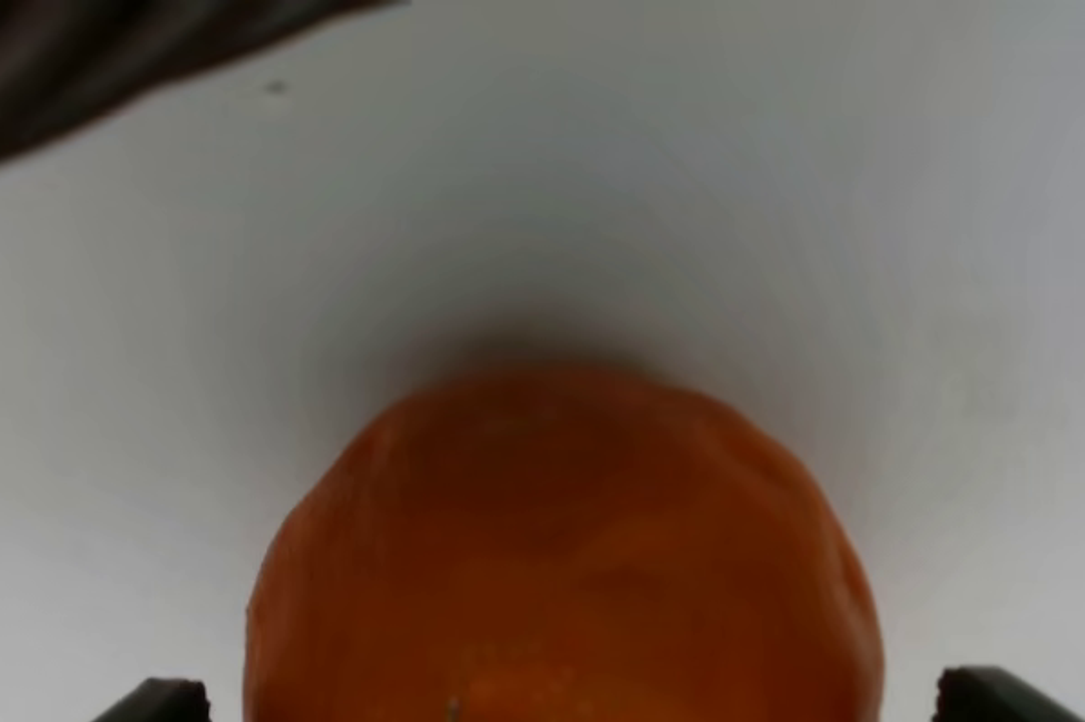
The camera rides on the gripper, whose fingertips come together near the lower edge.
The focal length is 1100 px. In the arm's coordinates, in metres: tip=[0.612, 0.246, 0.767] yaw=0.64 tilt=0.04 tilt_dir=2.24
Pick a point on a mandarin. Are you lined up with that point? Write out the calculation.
Mandarin: pixel (565, 624)
Where the gripper would land: (565, 711)
Offset right in the image ≈ -0.001 m
Offset up in the image ≈ 0.018 m
Image right, in the arm's axes = (cos(yaw), sin(yaw)) = (cos(0.64), sin(0.64)) = (0.802, 0.597)
Image up, in the arm's axes = (-sin(yaw), cos(yaw)) = (-0.597, 0.802)
Move = offset right × image right + offset up × image up = -0.001 × (0.802, 0.597) + 0.018 × (-0.597, 0.802) = (-0.012, 0.014) m
New position = tip + move = (0.612, 0.246) + (-0.012, 0.014) = (0.600, 0.260) m
Length of the move = √((-0.012)² + 0.014²) = 0.018 m
Lined up (within 0.02 m)? 0.018 < 0.02, so yes
